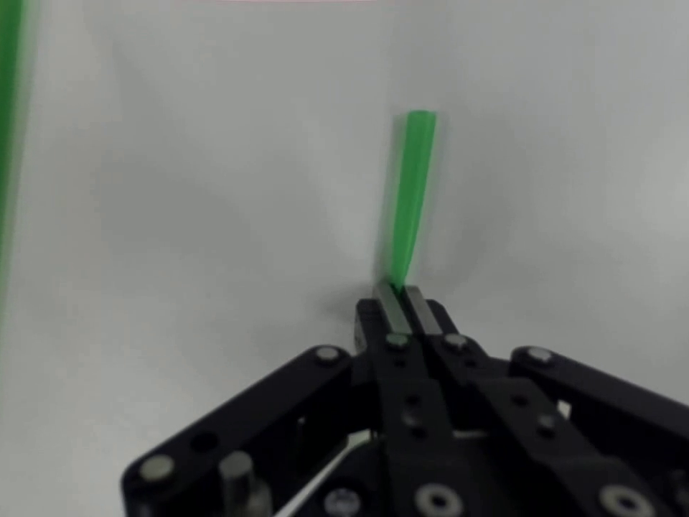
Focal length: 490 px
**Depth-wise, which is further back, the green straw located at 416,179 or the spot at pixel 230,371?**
That would be the spot at pixel 230,371.

